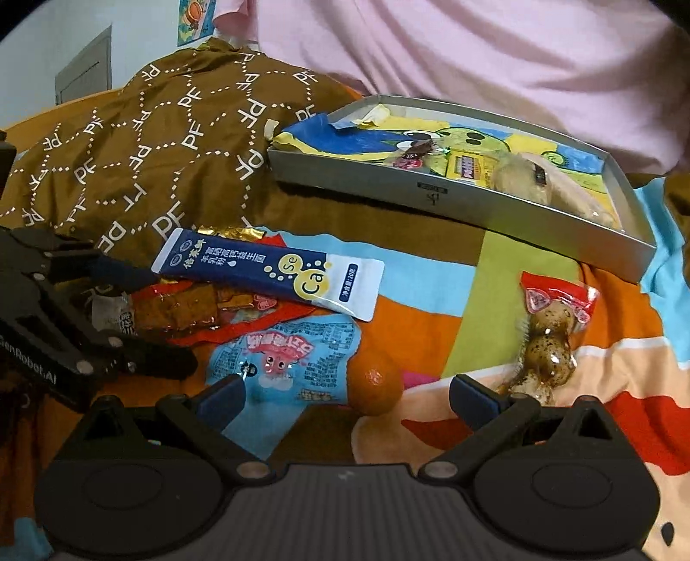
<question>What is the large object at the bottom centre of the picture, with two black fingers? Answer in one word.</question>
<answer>Gripper</answer>
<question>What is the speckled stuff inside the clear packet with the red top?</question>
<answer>It looks like a few small speckled eggs, sealed in a clear packet.</answer>
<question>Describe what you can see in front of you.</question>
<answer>You are looking at a colourful patterned cloth with several packaged snacks, a round orange fruit and a packet of speckled eggs lying on it. Behind them is a shallow grey box with a brightly printed bottom and a few packaged items inside, and a pink cloth hangs in the background. Your black gripper is open at the bottom, and part of another black robot arm reaches in from the left.</answer>
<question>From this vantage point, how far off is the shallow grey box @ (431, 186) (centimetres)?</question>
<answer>21.9 cm</answer>
